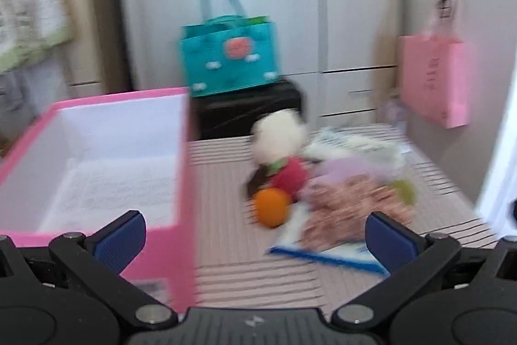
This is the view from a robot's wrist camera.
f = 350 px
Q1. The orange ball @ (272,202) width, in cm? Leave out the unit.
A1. 4.0

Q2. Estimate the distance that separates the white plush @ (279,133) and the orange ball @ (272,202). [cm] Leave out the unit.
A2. 11.3

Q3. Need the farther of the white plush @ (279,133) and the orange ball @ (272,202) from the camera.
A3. white plush

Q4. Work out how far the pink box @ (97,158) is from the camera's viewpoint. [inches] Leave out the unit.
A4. 19.4

